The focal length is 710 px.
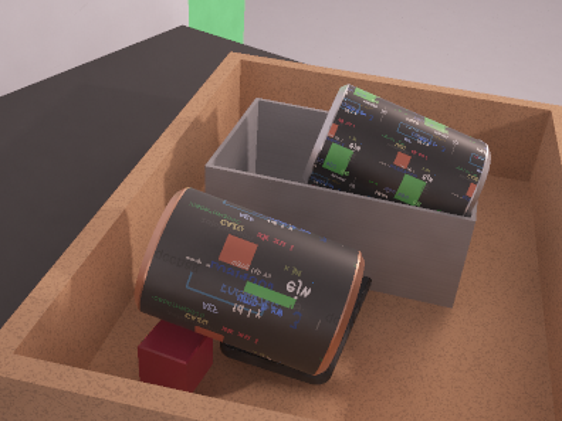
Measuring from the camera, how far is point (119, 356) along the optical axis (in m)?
0.428

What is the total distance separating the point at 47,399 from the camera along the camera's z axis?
1.050ft

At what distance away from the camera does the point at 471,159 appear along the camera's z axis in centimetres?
44.9

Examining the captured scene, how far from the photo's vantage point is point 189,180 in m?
0.549

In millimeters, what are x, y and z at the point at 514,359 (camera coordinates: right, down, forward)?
(149, 95, 444)

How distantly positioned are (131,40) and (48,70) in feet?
0.402

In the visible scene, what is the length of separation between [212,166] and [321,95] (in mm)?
193

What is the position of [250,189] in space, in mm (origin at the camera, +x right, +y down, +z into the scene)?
(-20, -14, 474)

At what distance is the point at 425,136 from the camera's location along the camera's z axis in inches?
17.76

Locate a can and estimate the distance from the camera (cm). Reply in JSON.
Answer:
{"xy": [249, 281], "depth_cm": 36.0}

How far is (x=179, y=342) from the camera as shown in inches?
15.68

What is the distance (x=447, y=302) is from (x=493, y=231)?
10.9 cm

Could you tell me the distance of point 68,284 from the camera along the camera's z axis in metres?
0.374

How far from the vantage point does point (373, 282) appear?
48.8 centimetres
